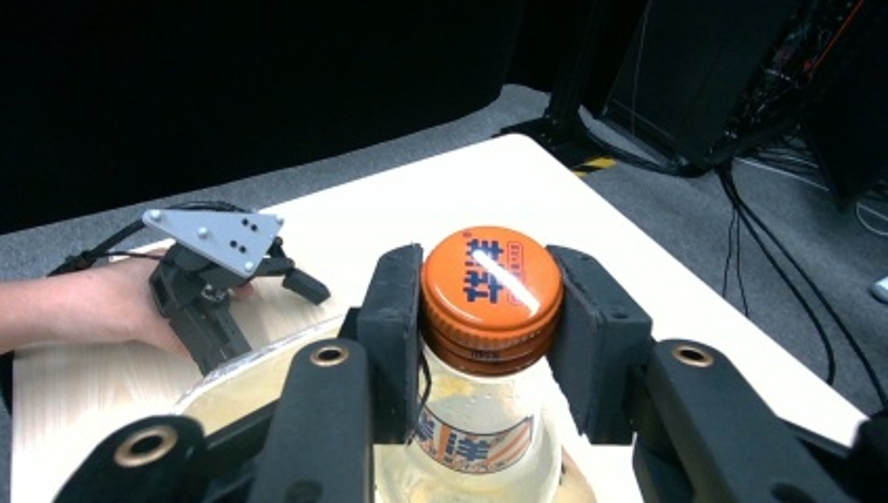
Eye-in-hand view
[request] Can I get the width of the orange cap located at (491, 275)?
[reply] 1.0 in
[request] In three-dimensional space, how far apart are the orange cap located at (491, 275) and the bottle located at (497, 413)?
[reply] 1.2 in
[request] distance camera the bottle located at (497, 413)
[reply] 3.7 in
